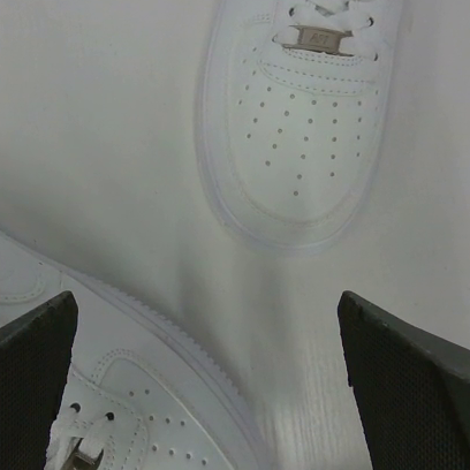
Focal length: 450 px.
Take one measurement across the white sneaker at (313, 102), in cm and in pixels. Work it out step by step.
Real size ~ 9.0 cm
Opposite edges: (203, 84), (384, 114)
Size in pixels = sqrt((384 - 203)**2 + (114 - 84)**2) = 183 px
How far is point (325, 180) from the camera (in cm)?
19.8
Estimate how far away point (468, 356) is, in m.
0.091
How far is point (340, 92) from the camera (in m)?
0.193
